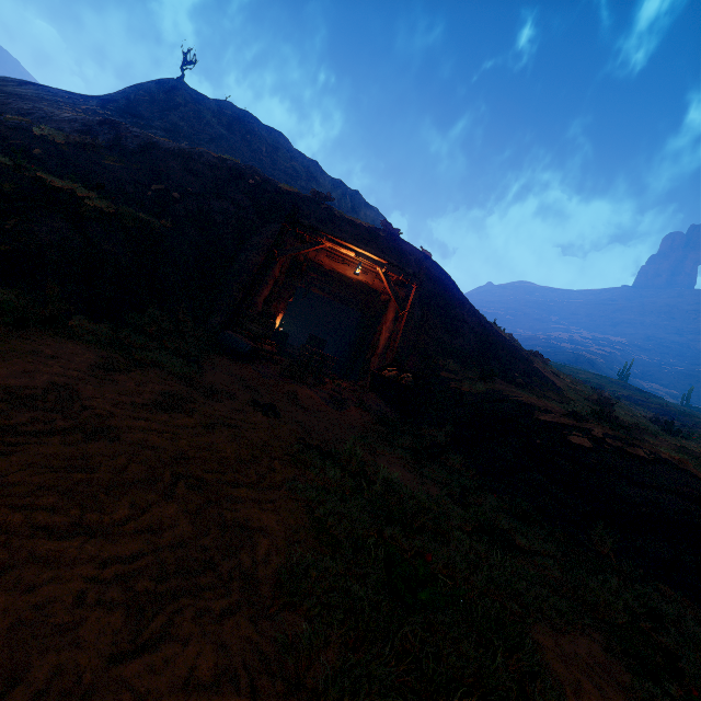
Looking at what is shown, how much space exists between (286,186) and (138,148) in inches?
276

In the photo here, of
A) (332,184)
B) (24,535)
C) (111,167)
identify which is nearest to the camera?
(24,535)

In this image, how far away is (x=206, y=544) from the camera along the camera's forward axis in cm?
231

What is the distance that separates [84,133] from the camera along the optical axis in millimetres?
16250

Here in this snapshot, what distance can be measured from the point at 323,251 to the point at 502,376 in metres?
8.56

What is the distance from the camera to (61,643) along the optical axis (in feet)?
4.71

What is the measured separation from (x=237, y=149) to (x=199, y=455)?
130 feet

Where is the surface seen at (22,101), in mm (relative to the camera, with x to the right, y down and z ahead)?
(-18587, -14119, 19859)

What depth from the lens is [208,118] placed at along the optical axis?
35.7 metres

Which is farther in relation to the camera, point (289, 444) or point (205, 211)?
point (205, 211)

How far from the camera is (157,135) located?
28.9 metres

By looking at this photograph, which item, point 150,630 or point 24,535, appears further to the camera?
point 24,535

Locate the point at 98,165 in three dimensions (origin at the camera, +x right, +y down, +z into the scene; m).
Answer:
(-9.27, -6.78, 12.87)

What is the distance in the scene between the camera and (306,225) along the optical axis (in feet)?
37.0

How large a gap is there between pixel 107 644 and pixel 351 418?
7505 mm

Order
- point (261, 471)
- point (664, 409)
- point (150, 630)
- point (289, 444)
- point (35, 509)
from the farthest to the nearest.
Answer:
point (664, 409), point (289, 444), point (261, 471), point (35, 509), point (150, 630)

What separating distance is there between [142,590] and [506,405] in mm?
9077

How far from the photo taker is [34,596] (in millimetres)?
1539

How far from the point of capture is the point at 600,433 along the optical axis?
7805 millimetres

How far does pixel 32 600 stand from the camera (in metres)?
1.52

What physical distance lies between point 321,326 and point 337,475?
85.9ft

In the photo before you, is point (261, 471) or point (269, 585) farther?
point (261, 471)

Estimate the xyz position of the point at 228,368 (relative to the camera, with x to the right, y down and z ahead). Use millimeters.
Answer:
(-2959, 438, 8492)
